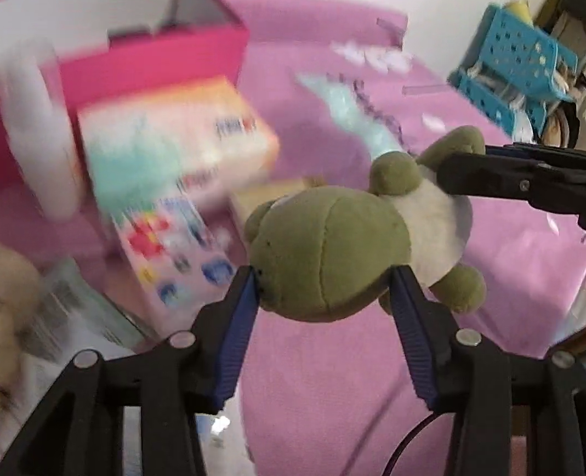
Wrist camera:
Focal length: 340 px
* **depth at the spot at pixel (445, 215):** 14.1cm
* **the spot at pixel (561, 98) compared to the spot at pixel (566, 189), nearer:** the spot at pixel (566, 189)
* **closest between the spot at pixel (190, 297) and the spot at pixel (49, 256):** the spot at pixel (190, 297)
